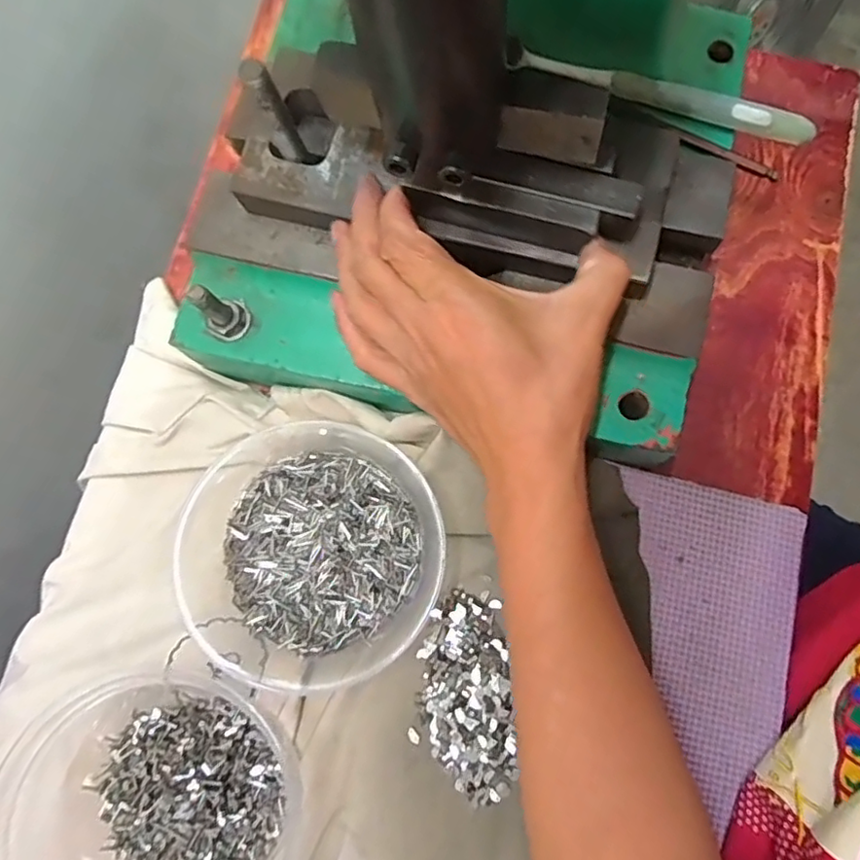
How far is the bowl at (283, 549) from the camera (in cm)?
30.3
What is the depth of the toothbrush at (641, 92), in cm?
32.1
